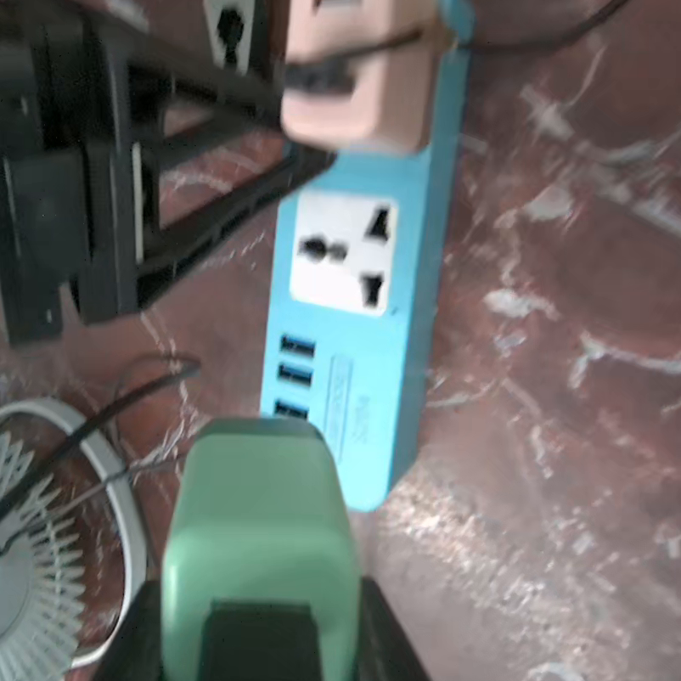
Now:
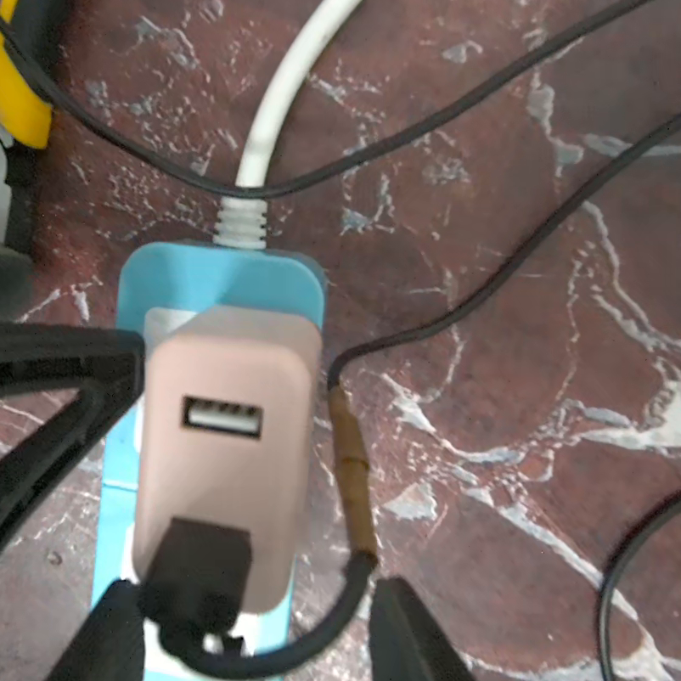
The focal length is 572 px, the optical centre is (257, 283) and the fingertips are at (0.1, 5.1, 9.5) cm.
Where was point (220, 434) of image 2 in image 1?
[337, 8]
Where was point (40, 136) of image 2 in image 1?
out of view
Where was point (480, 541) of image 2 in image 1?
[614, 237]
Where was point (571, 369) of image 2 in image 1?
out of view
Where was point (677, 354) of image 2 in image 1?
out of view
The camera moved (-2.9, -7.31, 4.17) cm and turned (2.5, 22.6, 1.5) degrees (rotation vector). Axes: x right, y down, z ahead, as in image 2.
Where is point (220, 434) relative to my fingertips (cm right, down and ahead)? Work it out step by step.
In image 1: (337, 8)
Lens distortion: small, but non-square pixels can throw off triangulation
Depth ≈ 10.0 cm
Right of the camera = (x - centre x) · depth / focal length = (220 - 257) · 10.0 / 572 = -0.6 cm
Down from the camera = (y - centre y) · depth / focal length = (434 - 283) · 10.0 / 572 = 2.6 cm
Offset = (right, down, depth) - fingertips = (-0.6, 2.6, 10.0) - (0.1, 5.1, 9.5) = (-0.7, -2.5, 0.5) cm
Between the fingers? no
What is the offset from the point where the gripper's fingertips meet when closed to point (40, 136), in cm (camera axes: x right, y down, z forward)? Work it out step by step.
In image 1: out of view, so can't triangulate
Depth ≈ 15.8 cm
Right of the camera ≈ -6.0 cm
Down from the camera ≈ -3.8 cm
Offset = (right, down, depth) - fingertips = (-6.0, -3.8, 15.8) - (0.1, 5.1, 9.5) = (-6.1, -8.9, 6.3) cm
Between the fingers? no
